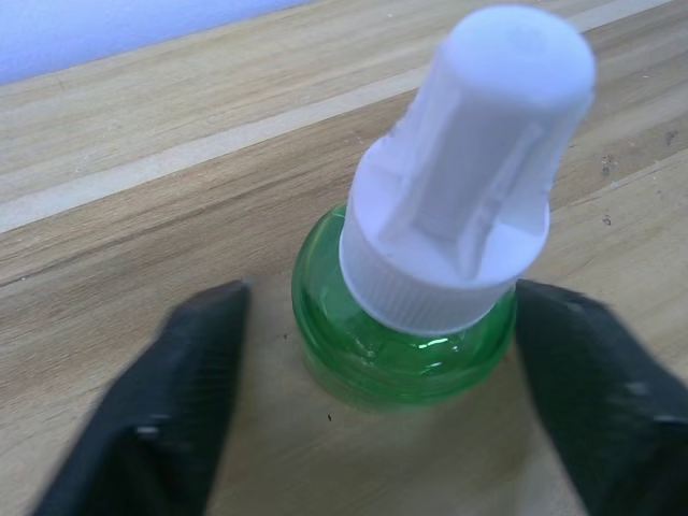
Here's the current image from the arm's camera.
Check if the capped bottle at [431, 259] is closer to camera than point [339, 378].
Yes.

Find out if point [88, 426] is farther than 10 cm from the camera
No.

Determine the distance from point [357, 418] to the capped bottle at [431, 259]. I need it in centimetres. Digits only.
5.4

Range to point [314, 383]? I need it in centimetres. Digits only.
10.0

Check which of point [224, 102] and point [667, 22] is farther from the camera.
point [667, 22]

camera to point [357, 418] distance pls
I need it in centimetres. Digits only.
9.8

Compute the norm of the vector from point [667, 22] to point [339, 378]. I need it in centimetres. Digits only.
19.3

